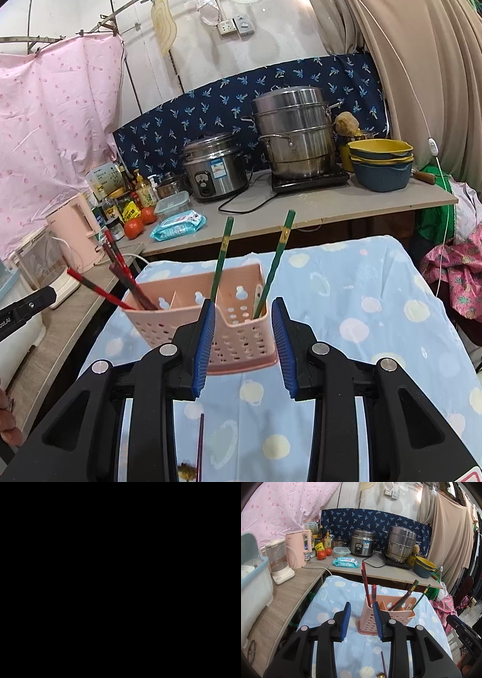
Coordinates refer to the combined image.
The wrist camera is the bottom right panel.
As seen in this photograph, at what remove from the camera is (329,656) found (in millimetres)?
40

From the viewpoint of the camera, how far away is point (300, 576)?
1.457ft

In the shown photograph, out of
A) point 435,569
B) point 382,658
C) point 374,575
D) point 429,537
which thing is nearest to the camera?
point 382,658

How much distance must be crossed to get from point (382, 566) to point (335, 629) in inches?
29.34

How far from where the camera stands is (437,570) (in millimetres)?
1041

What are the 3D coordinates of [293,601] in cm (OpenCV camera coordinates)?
(-27.8, 9.0, 29.6)

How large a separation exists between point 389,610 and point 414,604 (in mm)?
98

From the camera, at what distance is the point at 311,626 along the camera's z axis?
270 millimetres

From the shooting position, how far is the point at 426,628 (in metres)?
0.314

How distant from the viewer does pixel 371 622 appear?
0.253 m

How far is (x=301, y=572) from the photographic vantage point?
48.3cm

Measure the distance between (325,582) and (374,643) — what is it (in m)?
0.401

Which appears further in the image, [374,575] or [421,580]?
[421,580]

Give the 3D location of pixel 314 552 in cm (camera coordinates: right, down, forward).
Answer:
(-43.1, -24.9, 74.4)

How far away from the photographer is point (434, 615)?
394 mm

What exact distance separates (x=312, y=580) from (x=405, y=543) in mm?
755

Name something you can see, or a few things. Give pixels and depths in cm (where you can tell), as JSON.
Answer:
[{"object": "side shelf", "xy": [286, 596], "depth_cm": 30.3}, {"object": "pink kettle", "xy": [297, 550], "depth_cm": 45.4}, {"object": "rice cooker", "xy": [363, 543], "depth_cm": 80.0}, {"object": "pink perforated utensil holder", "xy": [393, 614], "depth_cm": 23.0}, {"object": "counter", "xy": [376, 571], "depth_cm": 68.2}, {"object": "thin purple utensil", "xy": [383, 664]}]

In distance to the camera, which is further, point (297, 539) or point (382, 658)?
point (297, 539)
